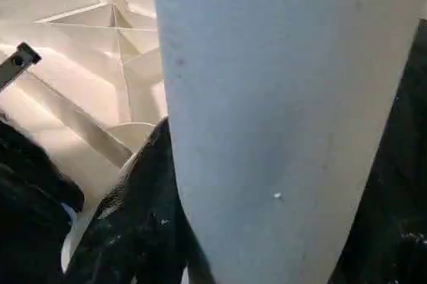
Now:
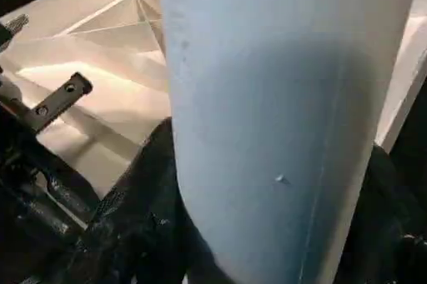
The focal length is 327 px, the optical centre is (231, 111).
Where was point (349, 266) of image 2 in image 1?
on the gripper
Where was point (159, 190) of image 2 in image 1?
on the gripper
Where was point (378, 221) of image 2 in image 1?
on the gripper
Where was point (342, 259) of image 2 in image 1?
on the gripper
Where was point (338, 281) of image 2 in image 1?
on the gripper
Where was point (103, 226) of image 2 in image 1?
on the gripper
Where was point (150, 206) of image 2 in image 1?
on the gripper
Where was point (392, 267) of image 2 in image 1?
on the gripper
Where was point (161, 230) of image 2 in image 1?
on the gripper
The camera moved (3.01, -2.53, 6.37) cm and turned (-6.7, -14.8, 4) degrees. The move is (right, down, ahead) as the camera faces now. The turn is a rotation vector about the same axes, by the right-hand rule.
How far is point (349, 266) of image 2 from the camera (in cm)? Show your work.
Same point in image 1: it moves with the camera, so can't triangulate
Estimated depth ≈ 7.4 cm
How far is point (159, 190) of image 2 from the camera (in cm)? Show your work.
Same point in image 1: it moves with the camera, so can't triangulate
Estimated depth ≈ 6.8 cm
